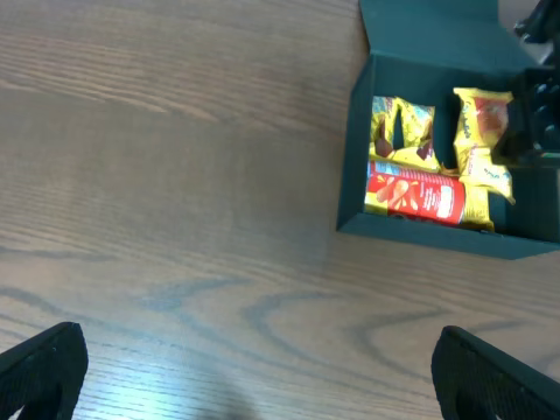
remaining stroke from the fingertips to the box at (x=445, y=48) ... 39.2 cm
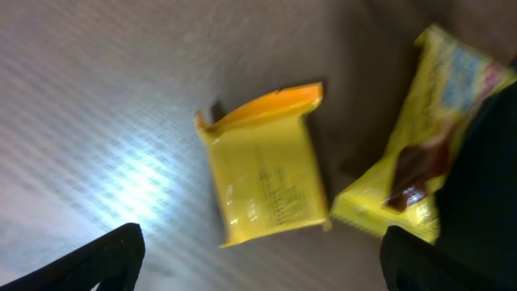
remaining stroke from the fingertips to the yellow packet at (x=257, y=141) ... 3.8 cm
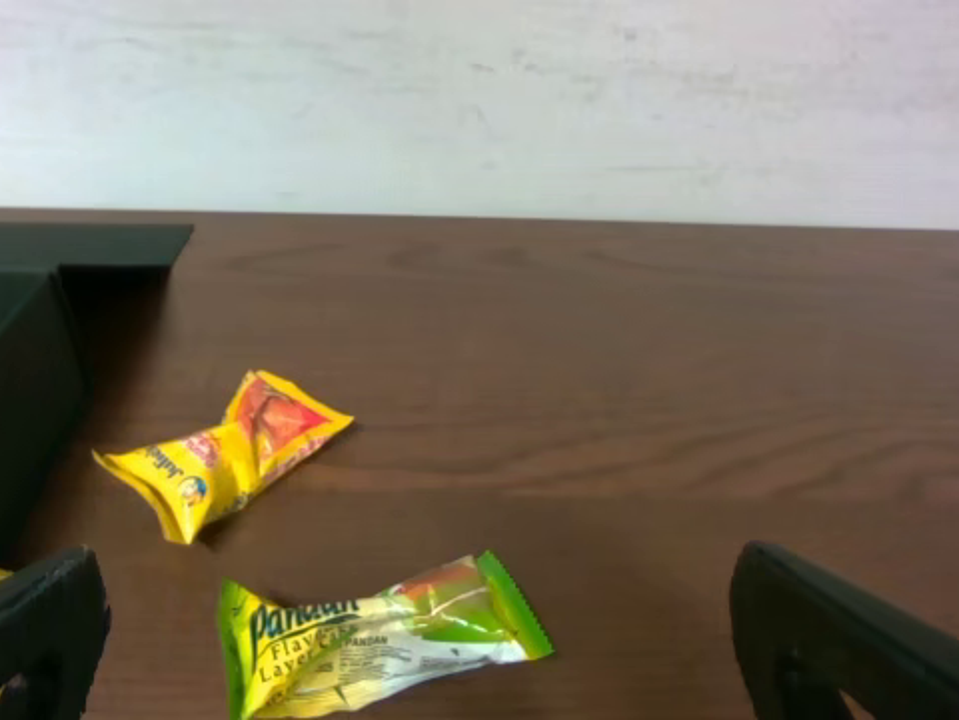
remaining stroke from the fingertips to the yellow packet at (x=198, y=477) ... 16.7 cm
